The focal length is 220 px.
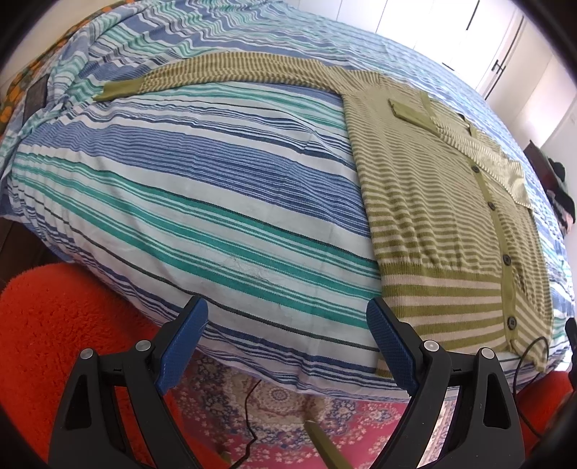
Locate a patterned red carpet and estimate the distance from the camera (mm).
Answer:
[346,422], 456 mm

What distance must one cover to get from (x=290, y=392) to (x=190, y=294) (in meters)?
0.524

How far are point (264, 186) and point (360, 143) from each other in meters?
0.120

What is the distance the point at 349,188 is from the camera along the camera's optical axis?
173 millimetres

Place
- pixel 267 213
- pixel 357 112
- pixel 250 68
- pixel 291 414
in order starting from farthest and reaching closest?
pixel 291 414 → pixel 250 68 → pixel 357 112 → pixel 267 213

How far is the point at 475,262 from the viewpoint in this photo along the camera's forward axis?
15.4cm

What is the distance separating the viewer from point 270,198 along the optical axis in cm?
15.6

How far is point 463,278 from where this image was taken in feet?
0.474

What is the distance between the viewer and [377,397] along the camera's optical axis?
131 millimetres

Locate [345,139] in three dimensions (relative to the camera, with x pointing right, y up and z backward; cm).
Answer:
(6.3, 10.5, -21.4)

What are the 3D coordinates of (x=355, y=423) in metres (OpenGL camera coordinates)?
(0.202, -0.536, -0.455)

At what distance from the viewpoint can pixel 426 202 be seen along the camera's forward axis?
0.592ft

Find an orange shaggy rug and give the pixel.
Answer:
(54, 318)

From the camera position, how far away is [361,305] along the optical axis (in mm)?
136

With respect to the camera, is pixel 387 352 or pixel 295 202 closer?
pixel 387 352

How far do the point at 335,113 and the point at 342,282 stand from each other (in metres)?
0.215

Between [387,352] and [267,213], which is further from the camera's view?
[267,213]

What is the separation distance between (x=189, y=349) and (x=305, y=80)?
364 mm

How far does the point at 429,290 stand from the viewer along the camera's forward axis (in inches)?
5.40
